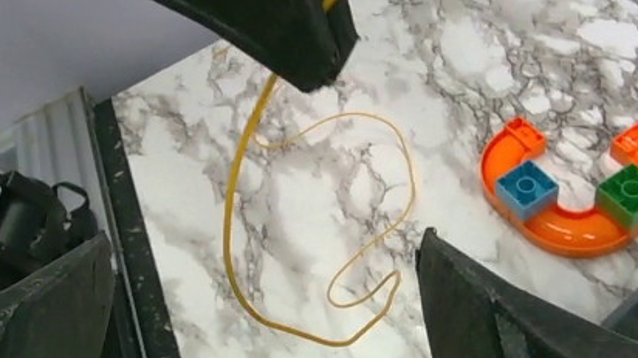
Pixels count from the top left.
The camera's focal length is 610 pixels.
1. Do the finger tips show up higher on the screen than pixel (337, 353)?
yes
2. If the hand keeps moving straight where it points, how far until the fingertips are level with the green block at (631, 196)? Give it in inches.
6.6 in
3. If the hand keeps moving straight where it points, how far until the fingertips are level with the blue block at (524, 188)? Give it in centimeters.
19.7 cm
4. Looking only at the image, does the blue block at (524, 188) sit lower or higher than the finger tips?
higher
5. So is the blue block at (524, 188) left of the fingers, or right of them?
right
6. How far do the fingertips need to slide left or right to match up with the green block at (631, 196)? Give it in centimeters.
23.6 cm right
